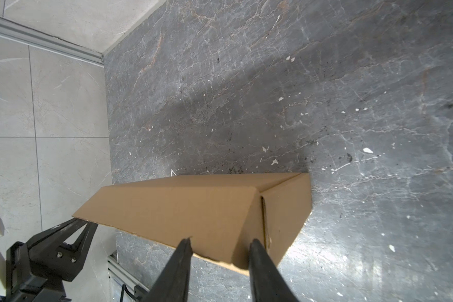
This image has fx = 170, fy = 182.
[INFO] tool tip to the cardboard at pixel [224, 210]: 2 centimetres.
